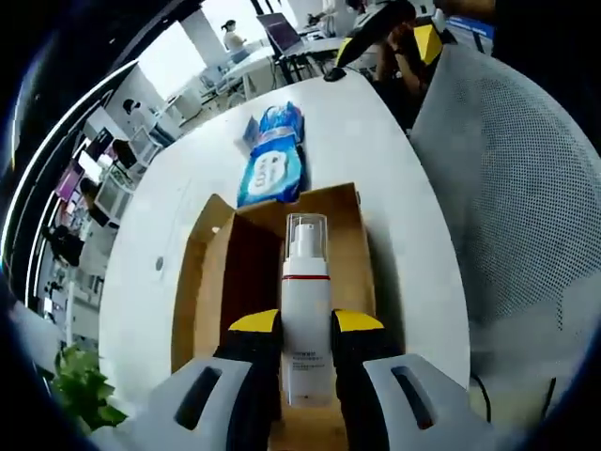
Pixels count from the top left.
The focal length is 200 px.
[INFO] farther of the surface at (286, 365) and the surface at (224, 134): surface at (224, 134)
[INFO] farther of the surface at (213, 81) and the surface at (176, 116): surface at (176, 116)
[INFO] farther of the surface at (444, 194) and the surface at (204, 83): surface at (204, 83)
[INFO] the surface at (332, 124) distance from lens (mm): 419
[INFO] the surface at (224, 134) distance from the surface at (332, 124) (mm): 387
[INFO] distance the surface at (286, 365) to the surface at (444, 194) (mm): 316
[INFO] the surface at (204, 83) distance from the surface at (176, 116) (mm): 1024
